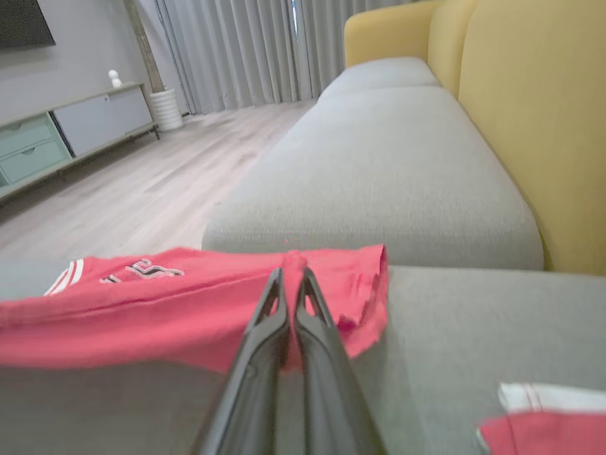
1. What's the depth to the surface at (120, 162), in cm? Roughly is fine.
240
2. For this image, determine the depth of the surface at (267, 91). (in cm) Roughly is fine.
350
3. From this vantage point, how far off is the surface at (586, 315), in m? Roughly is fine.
0.26
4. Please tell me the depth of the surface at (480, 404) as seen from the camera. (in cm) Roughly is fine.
19
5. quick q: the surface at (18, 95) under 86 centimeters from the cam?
no
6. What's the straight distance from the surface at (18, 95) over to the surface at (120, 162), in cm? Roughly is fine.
73
